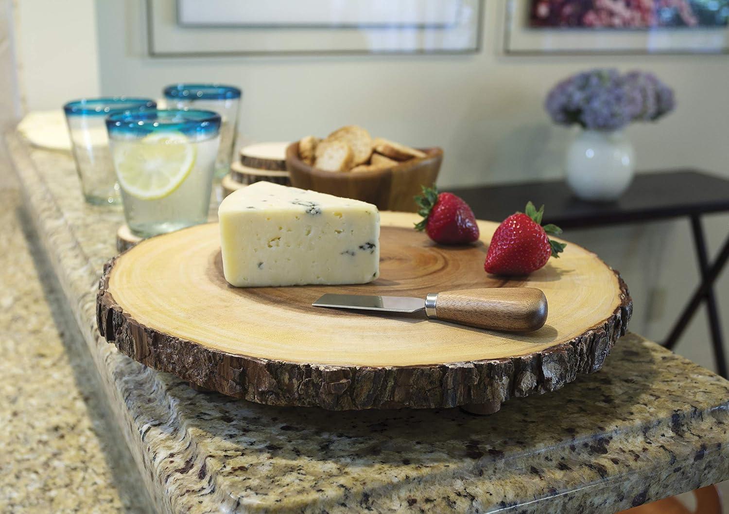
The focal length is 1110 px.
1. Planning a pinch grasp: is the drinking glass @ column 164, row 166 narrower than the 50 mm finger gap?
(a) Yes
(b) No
(b) No
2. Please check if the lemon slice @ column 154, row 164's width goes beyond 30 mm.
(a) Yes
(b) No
(a) Yes
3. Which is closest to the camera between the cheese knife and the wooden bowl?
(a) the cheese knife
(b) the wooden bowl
(a) the cheese knife
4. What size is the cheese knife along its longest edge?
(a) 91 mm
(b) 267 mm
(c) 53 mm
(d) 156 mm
(d) 156 mm
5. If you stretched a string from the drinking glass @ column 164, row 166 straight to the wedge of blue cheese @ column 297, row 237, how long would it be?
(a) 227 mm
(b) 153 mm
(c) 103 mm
(a) 227 mm
